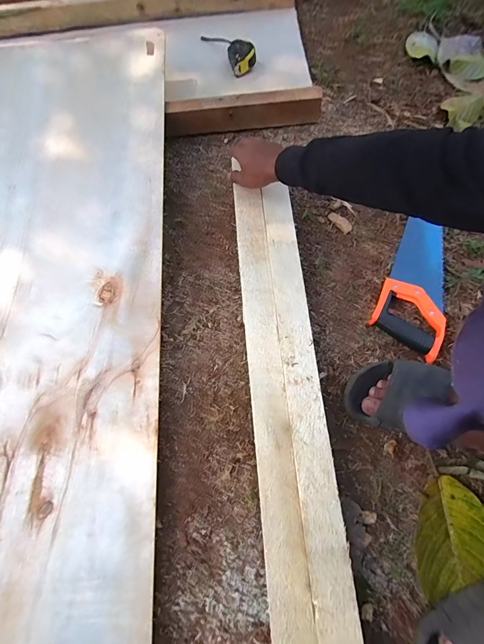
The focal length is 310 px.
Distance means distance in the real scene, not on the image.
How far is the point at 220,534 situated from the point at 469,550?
359mm

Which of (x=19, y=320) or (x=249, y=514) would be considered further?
(x=19, y=320)

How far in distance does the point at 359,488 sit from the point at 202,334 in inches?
14.12

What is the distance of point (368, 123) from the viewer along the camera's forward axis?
751mm

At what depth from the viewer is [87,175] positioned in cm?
64.4

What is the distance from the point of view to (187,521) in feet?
1.569

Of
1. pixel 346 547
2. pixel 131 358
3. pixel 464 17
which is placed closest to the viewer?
pixel 346 547

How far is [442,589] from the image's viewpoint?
43.4cm

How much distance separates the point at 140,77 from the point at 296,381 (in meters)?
0.738

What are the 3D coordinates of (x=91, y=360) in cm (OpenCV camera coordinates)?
(-25.6, 6.6, 53.5)

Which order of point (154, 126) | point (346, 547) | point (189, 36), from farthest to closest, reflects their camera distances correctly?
point (189, 36), point (154, 126), point (346, 547)

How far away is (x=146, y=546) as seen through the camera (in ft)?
1.490

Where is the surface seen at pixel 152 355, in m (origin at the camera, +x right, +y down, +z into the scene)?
(-0.152, 0.056, 0.533)

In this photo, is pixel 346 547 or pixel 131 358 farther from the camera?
pixel 131 358

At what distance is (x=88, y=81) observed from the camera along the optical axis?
2.283ft

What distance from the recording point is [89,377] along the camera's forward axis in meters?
0.528

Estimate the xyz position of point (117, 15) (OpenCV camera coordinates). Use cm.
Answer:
(-34.7, -85.4, 87.4)

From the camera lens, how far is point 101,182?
0.640 metres

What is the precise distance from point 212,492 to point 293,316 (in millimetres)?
308

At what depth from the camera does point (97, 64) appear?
0.709 m

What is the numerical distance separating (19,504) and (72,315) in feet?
0.978

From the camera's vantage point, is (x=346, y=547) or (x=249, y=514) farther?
(x=249, y=514)

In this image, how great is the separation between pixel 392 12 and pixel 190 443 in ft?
4.144
